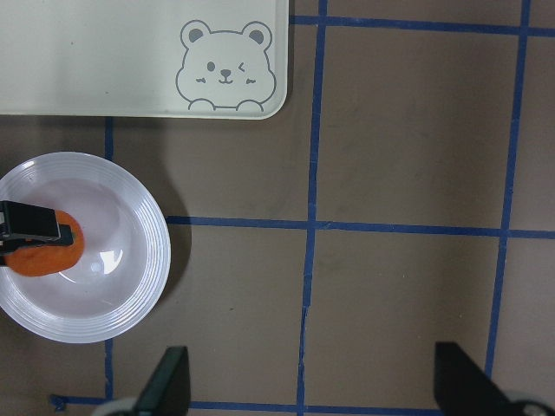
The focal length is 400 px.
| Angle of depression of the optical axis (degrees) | 83 |
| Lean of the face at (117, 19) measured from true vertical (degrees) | 90 |
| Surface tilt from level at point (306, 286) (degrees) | 0 |
